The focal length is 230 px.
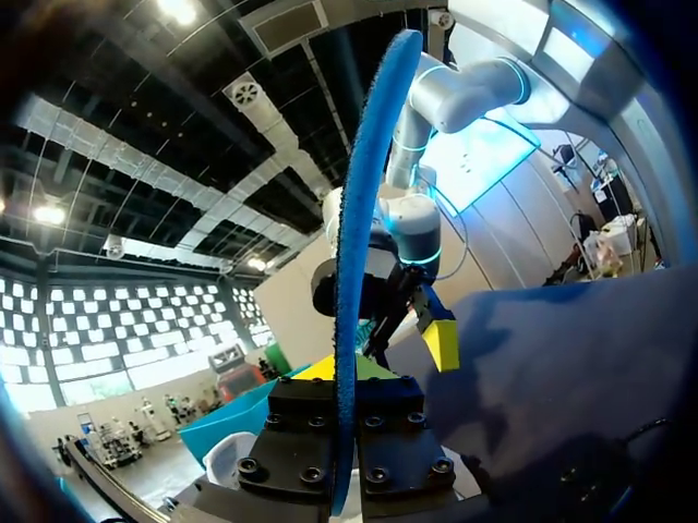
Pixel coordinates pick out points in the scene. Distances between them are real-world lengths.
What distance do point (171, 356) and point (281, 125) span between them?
7576 mm

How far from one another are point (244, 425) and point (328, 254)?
2147 mm

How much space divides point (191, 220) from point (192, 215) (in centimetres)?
22.7

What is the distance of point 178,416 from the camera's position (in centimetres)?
449.3

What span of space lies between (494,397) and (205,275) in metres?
9.788

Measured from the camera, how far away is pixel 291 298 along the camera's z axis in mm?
2560

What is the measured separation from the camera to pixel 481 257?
1907mm

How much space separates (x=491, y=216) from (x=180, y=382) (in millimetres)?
8528

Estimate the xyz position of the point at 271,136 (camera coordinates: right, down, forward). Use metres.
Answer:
(-2.006, -3.452, 5.165)

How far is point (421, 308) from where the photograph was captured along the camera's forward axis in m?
0.186

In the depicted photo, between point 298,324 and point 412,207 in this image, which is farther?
point 298,324

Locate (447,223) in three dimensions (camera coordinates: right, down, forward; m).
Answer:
(0.941, -0.404, 1.986)

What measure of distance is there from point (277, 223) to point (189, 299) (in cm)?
441.3

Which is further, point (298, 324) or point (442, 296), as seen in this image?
point (298, 324)

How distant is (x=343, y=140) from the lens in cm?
647.2

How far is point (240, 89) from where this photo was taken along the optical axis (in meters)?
3.537

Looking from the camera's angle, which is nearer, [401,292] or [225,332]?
[401,292]

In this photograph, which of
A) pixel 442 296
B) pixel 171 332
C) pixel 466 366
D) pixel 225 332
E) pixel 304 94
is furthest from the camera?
pixel 225 332

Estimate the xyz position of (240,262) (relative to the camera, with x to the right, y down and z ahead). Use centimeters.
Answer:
(-435.1, -21.0, 874.1)

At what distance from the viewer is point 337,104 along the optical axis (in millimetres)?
5106

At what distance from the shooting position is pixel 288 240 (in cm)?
853.6

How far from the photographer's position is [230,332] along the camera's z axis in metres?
7.422

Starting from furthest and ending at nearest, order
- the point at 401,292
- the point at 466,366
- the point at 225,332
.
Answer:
the point at 225,332
the point at 466,366
the point at 401,292
